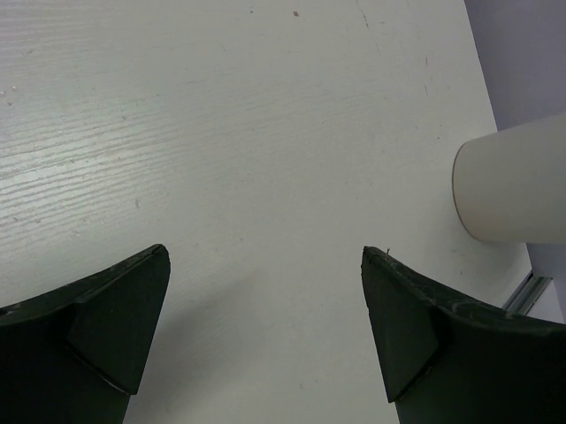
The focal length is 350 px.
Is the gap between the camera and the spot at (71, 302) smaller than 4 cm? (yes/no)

No

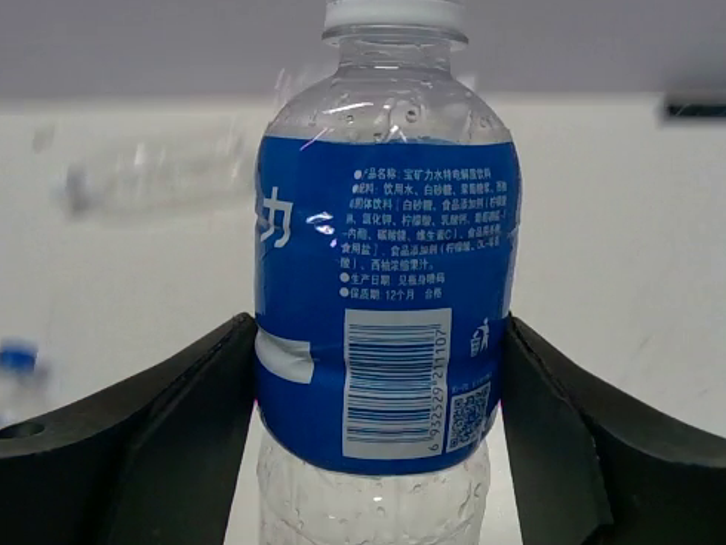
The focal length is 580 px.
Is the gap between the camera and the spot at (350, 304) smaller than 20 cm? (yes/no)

Yes

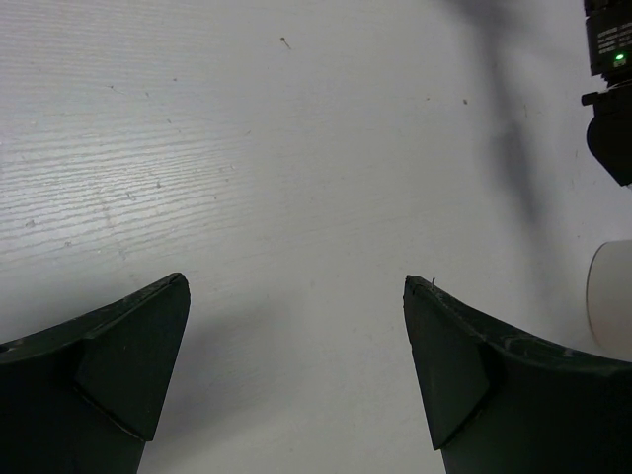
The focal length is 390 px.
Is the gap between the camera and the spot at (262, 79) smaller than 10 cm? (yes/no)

No

